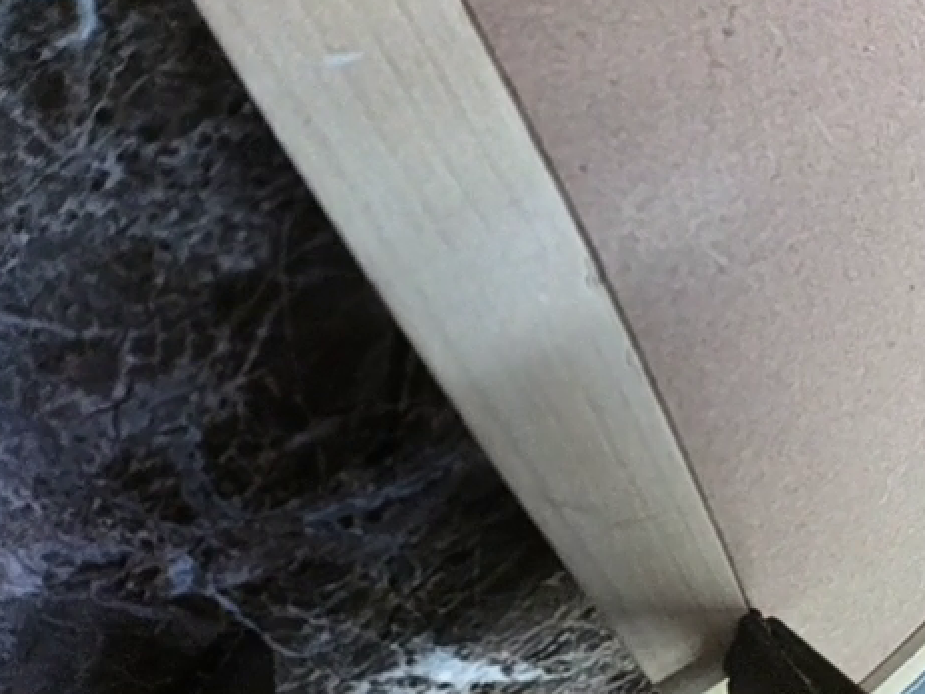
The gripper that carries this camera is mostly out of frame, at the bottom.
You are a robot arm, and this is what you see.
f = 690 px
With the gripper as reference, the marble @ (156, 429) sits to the left.
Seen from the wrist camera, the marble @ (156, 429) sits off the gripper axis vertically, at 1.6 inches up.
